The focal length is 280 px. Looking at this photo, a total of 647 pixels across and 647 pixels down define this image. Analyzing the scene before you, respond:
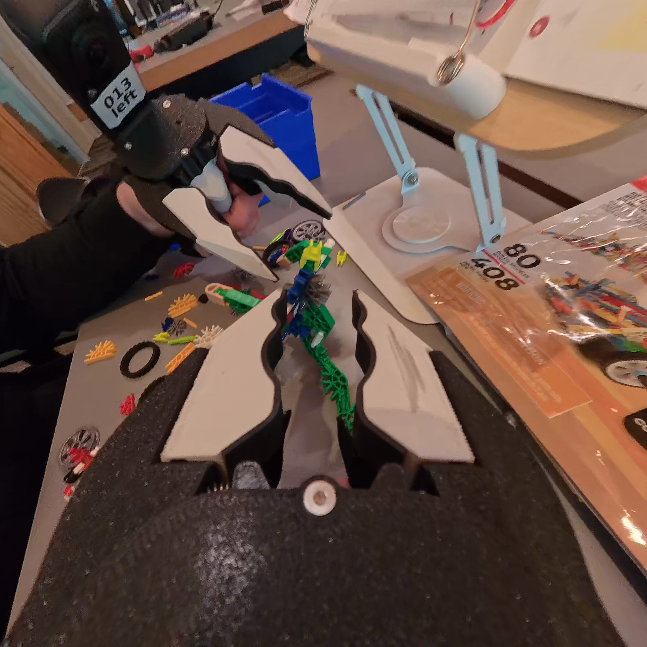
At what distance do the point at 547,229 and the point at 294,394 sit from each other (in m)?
0.29

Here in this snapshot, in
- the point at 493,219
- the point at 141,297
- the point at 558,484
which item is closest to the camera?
the point at 558,484

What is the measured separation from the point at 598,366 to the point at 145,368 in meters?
0.40

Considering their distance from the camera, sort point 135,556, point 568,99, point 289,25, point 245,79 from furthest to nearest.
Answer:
1. point 245,79
2. point 289,25
3. point 568,99
4. point 135,556

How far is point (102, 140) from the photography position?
3686mm

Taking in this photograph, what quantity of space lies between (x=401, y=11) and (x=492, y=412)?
212 millimetres

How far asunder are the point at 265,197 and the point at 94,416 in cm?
35.7

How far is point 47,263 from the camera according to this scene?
31.3cm

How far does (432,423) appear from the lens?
0.230ft

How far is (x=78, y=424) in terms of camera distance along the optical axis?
0.934ft

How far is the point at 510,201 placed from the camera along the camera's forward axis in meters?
0.31

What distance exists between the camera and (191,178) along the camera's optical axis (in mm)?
216

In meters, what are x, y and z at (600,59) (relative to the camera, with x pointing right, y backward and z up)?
(0.094, -0.094, 0.090)

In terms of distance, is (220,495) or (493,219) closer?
(220,495)

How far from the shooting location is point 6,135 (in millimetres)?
574

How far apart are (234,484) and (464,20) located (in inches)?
7.81

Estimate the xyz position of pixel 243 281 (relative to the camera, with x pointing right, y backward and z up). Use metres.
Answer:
(-0.101, -0.347, 0.053)

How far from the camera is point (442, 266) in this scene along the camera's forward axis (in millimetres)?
272

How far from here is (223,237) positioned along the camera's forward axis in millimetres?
197

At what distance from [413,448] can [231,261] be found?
18.0 cm

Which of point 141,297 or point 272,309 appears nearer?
point 272,309

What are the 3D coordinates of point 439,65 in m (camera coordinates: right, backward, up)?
(0.051, -0.122, 0.115)

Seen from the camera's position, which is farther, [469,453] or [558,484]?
[558,484]
